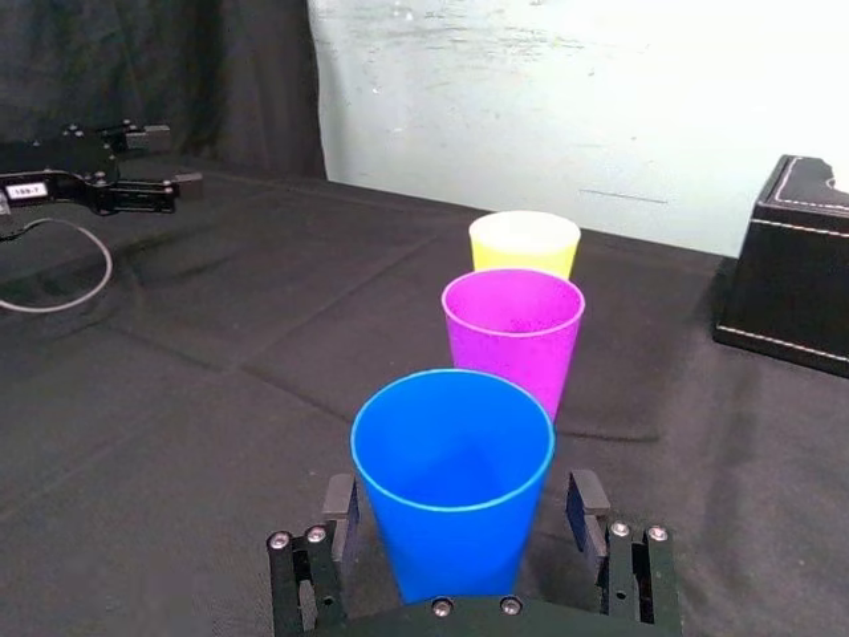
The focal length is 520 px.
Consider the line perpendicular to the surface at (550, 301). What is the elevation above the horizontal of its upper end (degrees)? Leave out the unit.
4
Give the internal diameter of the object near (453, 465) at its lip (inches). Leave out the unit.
2.4
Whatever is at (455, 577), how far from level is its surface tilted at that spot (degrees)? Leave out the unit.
81
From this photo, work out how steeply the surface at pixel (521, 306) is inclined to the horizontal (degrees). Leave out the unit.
85
